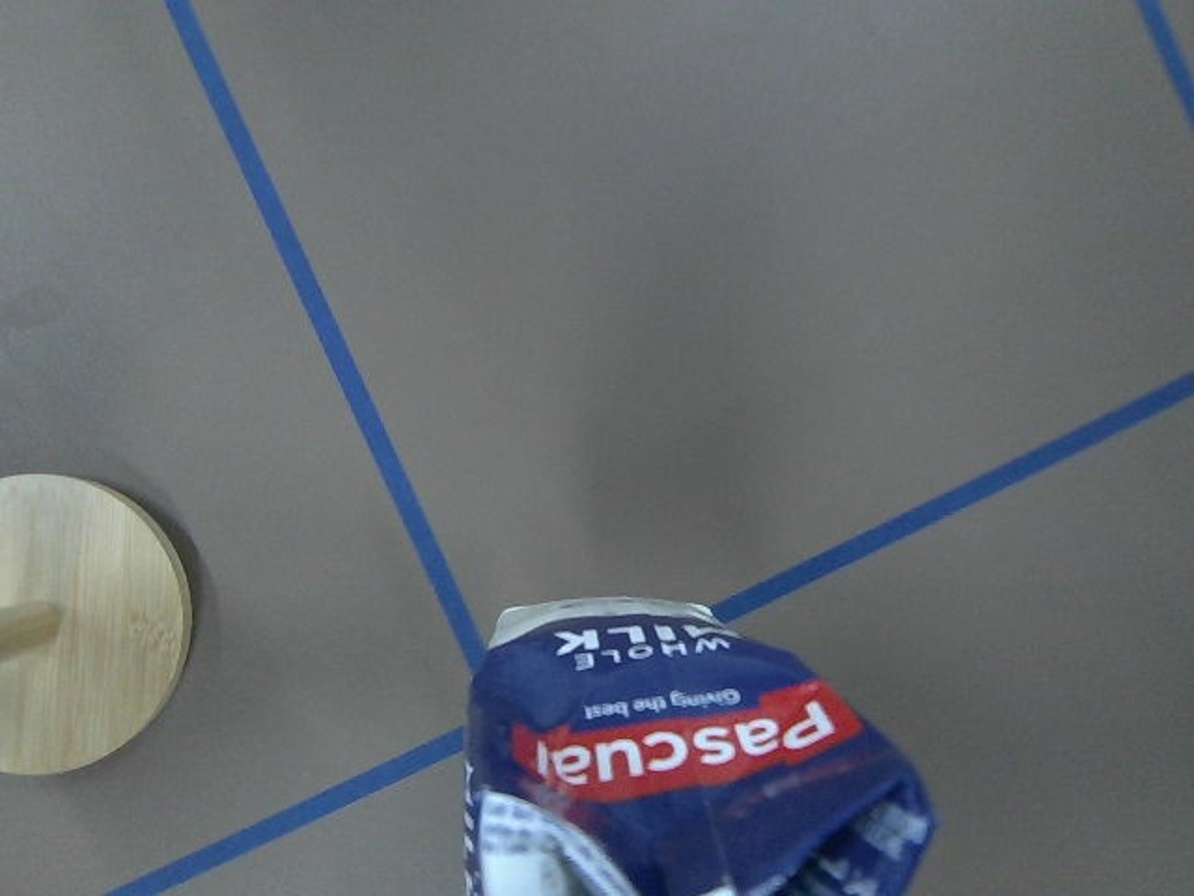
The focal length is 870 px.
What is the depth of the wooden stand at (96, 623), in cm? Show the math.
Actual size ≈ 12.0 cm
Edge pixels: (96, 484), (96, 760)
Size in the image = 760 - 484 = 276 px
Depth = focal length · actual size / size in the image = 870 · 12.0 / 276 = 37.8 cm
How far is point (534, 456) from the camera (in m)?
0.394
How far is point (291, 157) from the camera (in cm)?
39.1
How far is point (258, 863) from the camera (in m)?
0.390
